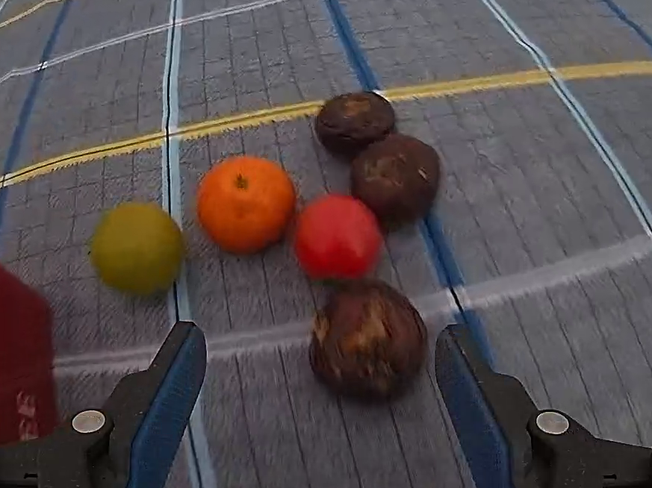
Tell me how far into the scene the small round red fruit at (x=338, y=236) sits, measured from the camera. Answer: ~6.0 inches
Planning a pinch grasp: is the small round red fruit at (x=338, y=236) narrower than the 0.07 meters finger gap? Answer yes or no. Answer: Yes
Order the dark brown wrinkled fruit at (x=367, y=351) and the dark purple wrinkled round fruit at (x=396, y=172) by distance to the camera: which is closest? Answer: The dark brown wrinkled fruit
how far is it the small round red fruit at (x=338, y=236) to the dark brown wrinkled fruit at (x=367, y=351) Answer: ~1.6 inches
